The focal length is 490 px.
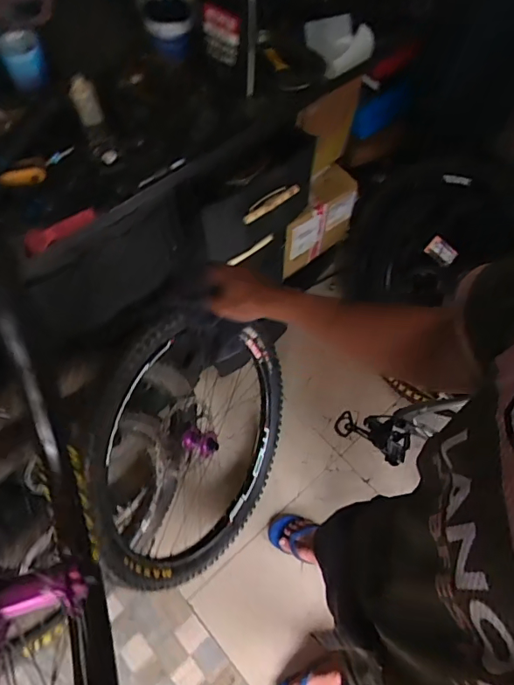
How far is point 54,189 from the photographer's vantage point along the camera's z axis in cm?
87.8

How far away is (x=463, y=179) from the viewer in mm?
1247

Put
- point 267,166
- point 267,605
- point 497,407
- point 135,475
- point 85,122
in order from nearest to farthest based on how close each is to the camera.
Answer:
point 497,407, point 85,122, point 267,166, point 267,605, point 135,475

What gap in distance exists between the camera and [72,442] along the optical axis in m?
0.897

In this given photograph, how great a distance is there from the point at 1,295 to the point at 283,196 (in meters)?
0.585

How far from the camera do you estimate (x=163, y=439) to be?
1.185m

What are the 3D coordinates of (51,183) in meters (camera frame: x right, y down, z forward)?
(-0.370, -0.285, 0.882)

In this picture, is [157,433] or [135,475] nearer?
[157,433]

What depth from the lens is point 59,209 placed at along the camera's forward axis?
0.869 metres

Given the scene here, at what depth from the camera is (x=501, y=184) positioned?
3.756ft

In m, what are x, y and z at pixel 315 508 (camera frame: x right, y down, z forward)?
(0.168, 0.480, 1.422)

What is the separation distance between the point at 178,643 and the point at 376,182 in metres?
1.428

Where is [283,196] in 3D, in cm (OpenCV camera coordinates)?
(5.5, -30.1, 101.0)

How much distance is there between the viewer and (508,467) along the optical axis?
259 mm

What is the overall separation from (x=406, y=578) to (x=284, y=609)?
1.062 metres

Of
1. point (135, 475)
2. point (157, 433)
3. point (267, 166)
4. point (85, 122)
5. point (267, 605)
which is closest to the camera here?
point (85, 122)

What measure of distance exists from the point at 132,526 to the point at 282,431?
1.670 ft

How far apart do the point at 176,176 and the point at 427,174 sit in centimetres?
74.8

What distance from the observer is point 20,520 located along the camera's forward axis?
1322 mm

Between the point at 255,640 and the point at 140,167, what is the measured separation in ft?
3.878

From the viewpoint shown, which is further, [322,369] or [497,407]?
[322,369]

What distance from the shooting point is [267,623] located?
4.271ft

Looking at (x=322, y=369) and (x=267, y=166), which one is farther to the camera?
(x=322, y=369)
